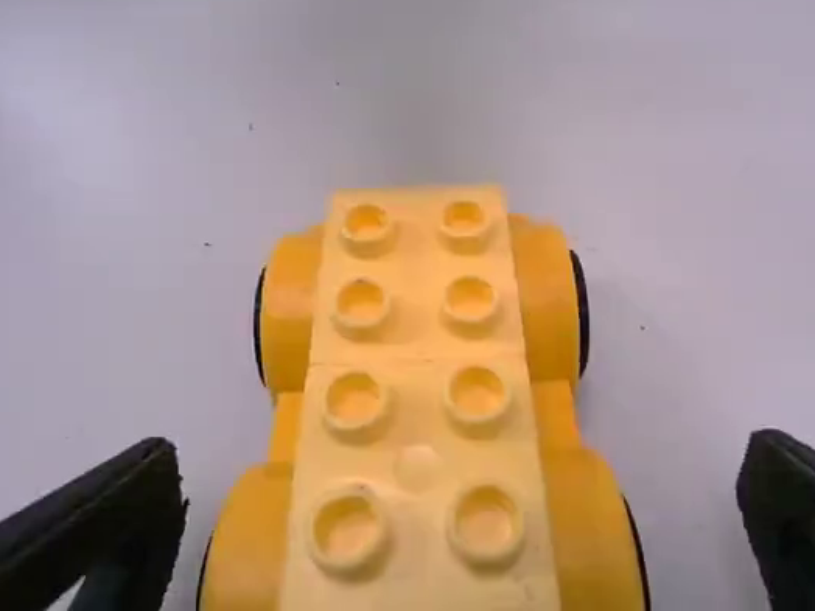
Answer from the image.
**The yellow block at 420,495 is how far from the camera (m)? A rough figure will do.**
Approximately 0.08 meters.

